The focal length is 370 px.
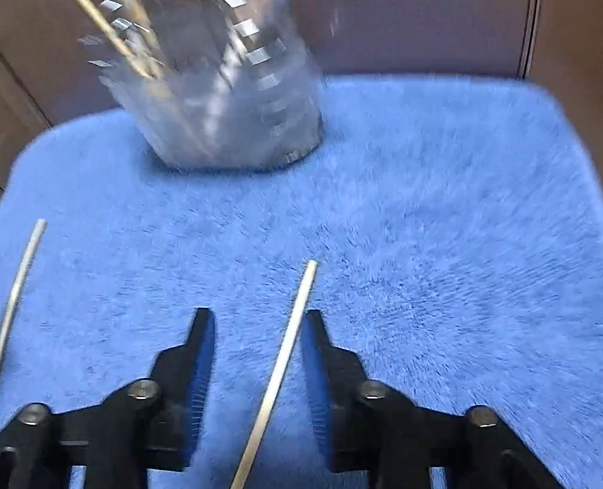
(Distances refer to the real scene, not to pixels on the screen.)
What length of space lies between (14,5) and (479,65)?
0.471 m

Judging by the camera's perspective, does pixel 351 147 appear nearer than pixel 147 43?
No

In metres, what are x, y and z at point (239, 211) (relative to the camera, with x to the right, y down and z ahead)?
(-0.043, -0.023, 0.253)

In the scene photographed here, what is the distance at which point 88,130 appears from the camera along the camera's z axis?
1.150ft

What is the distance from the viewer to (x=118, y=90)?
0.215 meters

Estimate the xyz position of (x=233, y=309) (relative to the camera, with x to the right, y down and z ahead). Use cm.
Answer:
(-4.0, 3.9, 21.6)

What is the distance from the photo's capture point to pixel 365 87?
0.299m

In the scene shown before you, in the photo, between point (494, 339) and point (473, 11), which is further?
point (473, 11)

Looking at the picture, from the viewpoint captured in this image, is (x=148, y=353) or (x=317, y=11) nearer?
(x=148, y=353)

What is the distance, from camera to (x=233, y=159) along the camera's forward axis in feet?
0.841

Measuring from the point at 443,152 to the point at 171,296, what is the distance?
8.44 inches

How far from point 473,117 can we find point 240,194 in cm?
19.5

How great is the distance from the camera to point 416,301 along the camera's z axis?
19.9 cm

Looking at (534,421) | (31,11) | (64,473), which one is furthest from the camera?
(31,11)

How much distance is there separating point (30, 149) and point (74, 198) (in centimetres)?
16.5

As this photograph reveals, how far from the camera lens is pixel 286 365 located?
0.193 meters

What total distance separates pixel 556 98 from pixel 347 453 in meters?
0.397

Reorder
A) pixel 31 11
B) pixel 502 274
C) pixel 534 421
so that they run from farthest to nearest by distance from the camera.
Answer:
pixel 31 11, pixel 502 274, pixel 534 421

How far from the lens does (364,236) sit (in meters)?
0.226

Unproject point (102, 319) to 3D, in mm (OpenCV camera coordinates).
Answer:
(-136, 54, 225)

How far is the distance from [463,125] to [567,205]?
103mm

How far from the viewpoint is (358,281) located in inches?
8.34

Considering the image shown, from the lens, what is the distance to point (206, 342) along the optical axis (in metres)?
0.107
